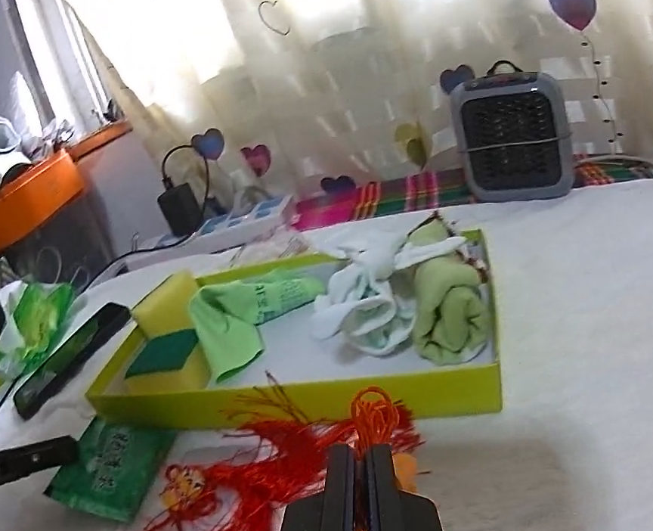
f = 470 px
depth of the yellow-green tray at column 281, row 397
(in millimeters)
approx. 241 millimeters
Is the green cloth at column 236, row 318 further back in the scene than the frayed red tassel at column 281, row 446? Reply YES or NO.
YES
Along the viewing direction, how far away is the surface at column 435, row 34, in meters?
approx. 0.503 meters
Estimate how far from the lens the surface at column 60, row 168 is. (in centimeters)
approx. 62.8 centimeters
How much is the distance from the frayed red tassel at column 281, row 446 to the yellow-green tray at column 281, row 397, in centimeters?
approx. 2.8 centimeters
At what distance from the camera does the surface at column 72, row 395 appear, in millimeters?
approx. 374 millimeters
